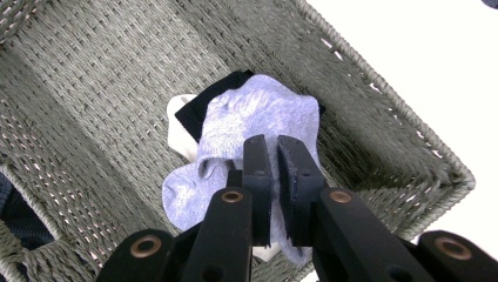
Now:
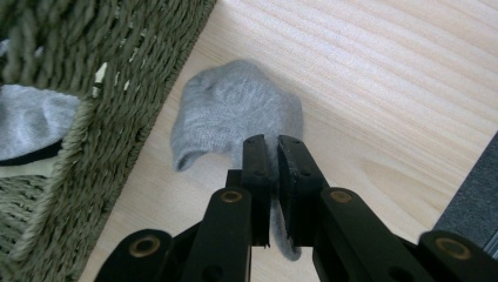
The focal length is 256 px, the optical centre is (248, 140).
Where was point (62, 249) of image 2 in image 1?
out of view
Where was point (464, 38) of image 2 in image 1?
out of view
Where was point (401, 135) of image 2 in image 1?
out of view
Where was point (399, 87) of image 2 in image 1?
hidden
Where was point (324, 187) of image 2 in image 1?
on the gripper
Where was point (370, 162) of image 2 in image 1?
out of view
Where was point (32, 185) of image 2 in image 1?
hidden
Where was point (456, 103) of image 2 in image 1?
out of view
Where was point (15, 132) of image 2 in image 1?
hidden
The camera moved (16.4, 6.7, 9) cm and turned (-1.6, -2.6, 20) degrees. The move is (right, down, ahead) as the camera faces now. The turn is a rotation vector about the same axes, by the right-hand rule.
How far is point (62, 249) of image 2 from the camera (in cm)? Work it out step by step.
In image 1: out of view, so can't triangulate
Depth by eye ≈ 14.9 cm
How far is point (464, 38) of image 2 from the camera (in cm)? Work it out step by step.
In image 1: out of view, so can't triangulate
Depth by eye ≈ 15.0 cm
